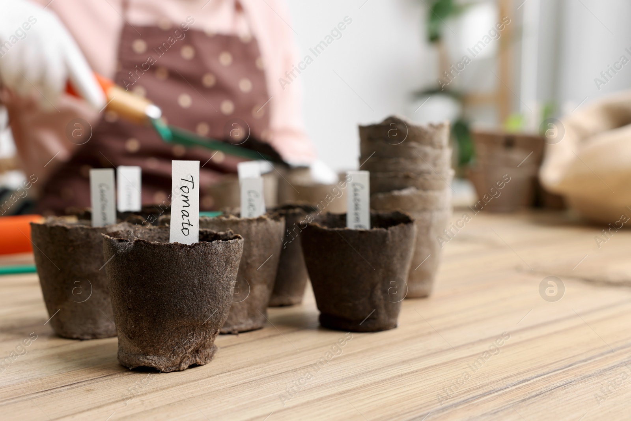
Prompt: width of the stacked peat pot near (412, 186) (inches)?
Response: About 2.9 inches, judging by the image.

Prompt: width of the orange trowel handle near (122, 101) (inches)?
Response: About 1.0 inches, judging by the image.

Prompt: longest dimension the stacked peat pot near (412, 186)
Report lengths in inches.
Response: 6.2 inches end to end.

Prompt: Find the distance between the orange trowel handle near (122, 101) and the camera. Report lengths in inches.
Response: It's about 33.4 inches away.

Prompt: Find the distance between the green trowel blade near (203, 142) and the camera. Report lengths in inches.
Response: 35.9 inches from the camera.

Prompt: Is the stacked peat pot near (412, 186) nearer the camera than the polka dot apron near (184, 100), or is it the reverse?
Response: The closer one is the stacked peat pot.

